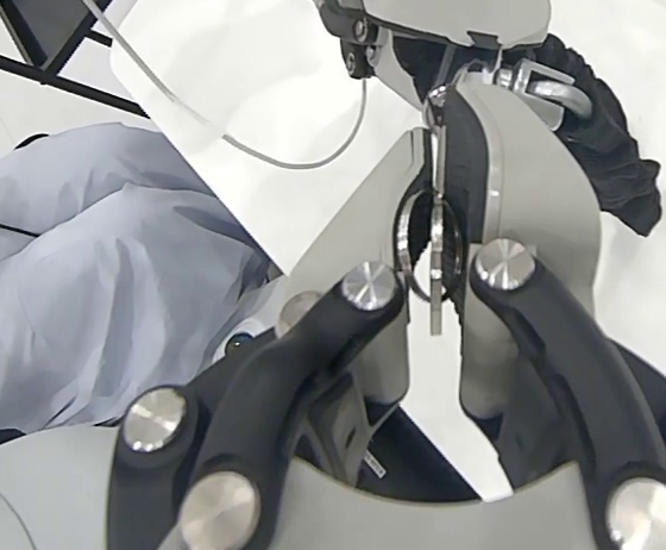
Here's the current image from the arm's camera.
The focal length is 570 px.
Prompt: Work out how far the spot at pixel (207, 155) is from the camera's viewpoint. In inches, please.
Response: about 22.7 inches

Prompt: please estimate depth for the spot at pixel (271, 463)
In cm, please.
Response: about 7.2 centimetres

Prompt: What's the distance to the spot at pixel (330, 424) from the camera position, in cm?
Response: about 8.7 centimetres

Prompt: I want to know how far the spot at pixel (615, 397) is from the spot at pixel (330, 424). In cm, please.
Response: about 3.9 centimetres

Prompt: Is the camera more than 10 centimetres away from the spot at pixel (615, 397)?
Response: nope

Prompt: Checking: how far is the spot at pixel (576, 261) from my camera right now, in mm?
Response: about 92 millimetres

